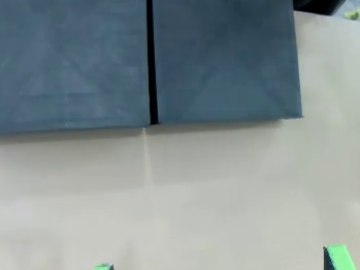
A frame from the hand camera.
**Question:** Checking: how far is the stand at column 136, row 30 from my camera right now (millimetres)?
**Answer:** 447 mm

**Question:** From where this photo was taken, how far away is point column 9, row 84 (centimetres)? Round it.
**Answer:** 40 cm

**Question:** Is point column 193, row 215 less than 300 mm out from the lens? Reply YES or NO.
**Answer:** NO

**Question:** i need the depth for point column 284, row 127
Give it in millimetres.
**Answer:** 574 mm

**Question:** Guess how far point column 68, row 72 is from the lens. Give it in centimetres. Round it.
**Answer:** 42 cm

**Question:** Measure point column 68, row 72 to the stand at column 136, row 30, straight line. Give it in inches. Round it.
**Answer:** 4 in

